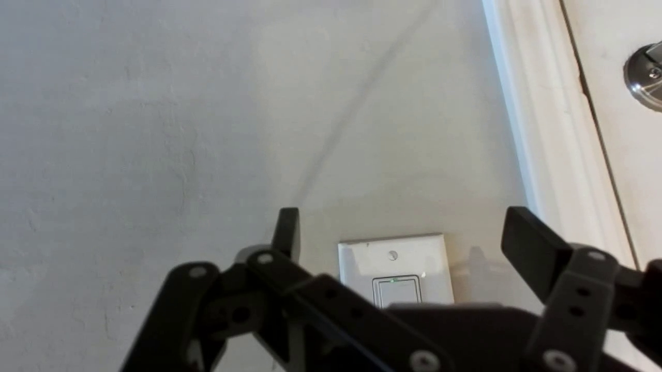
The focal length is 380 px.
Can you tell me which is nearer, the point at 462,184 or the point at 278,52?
the point at 462,184

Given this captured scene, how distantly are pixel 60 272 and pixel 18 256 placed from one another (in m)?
0.041

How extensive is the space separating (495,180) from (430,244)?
75mm

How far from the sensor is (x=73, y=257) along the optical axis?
1.006 feet

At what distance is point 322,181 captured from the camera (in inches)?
12.22

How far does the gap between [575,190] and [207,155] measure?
292 mm

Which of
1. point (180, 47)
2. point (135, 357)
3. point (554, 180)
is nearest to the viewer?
point (135, 357)

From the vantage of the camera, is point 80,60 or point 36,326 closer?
point 36,326

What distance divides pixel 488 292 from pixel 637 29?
26.1cm

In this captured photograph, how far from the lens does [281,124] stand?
12.82 inches

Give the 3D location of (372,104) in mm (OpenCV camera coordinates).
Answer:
(33, -71, 324)

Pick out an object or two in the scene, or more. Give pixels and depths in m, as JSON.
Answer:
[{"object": "grey painted wall", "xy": [207, 129], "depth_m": 0.329}]

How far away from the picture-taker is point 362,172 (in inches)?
12.20

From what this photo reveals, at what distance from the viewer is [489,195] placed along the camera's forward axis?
0.971ft

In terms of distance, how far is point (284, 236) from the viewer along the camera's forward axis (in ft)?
0.428

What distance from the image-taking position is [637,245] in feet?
0.926

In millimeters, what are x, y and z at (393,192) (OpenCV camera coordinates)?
(48, 5, 303)

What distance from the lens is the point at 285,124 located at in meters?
0.325
